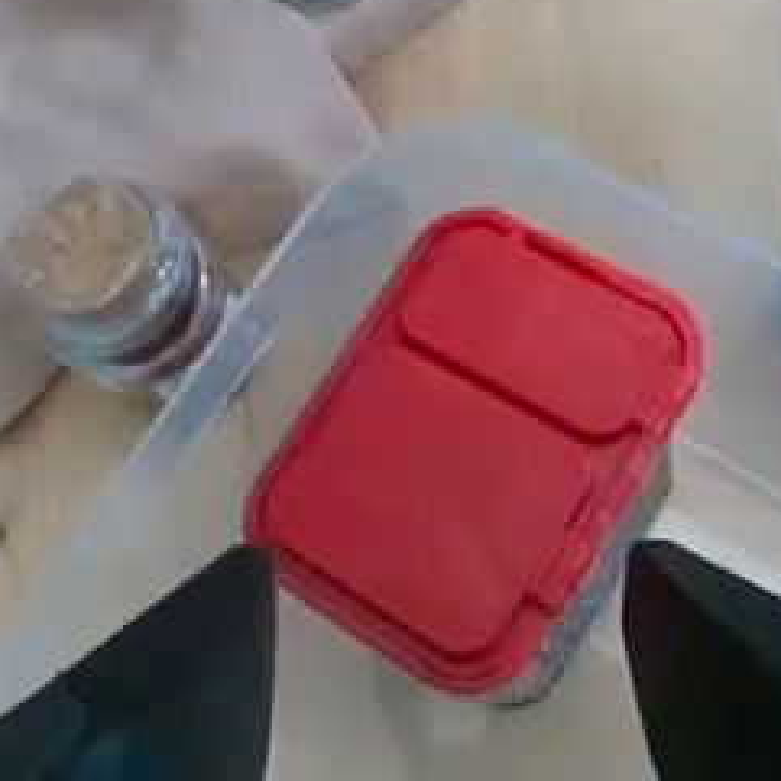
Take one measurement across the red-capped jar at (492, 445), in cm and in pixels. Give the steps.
True size ≈ 6.4 cm
Edge pixels: (367, 641), (607, 268)
Size in the image = √((607 - 367)² + (641 - 268)²) = 444 px
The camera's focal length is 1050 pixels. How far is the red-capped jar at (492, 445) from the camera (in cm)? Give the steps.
Distance = focal length × true size / size in the image = 1050 × 6.4 / 444 = 15.1 cm
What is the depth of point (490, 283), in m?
0.158
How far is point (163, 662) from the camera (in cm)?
7.5
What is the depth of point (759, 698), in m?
0.076
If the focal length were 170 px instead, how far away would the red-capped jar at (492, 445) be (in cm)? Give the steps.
Distance = focal length × true size / size in the image = 170 × 6.4 / 444 = 2.5 cm
